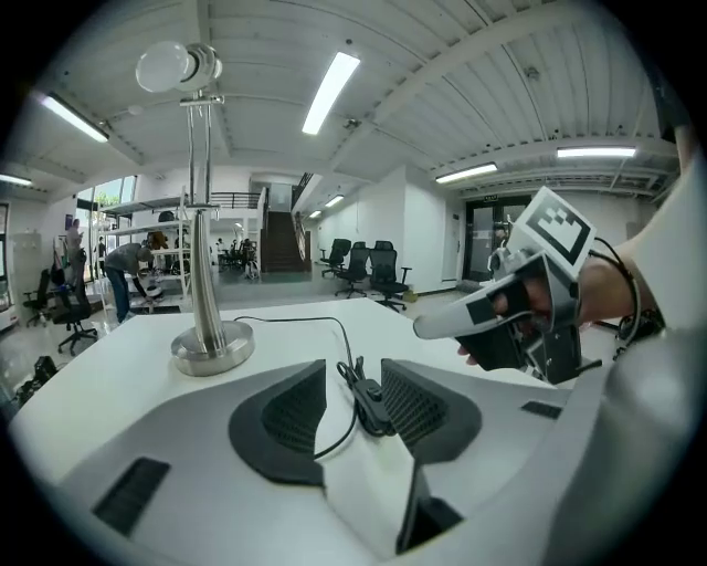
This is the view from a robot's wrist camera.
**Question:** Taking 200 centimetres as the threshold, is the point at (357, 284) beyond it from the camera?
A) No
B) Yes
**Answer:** B

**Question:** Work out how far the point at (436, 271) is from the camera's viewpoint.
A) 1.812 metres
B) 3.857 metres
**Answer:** B

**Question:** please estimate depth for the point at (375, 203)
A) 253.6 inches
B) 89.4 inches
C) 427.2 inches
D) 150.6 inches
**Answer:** D

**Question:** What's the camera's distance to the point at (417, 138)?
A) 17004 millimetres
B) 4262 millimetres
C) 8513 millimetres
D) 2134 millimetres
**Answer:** D

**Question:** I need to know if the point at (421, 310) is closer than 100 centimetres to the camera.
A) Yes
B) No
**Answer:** B

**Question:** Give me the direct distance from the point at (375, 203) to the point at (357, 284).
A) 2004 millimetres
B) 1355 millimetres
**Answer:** A

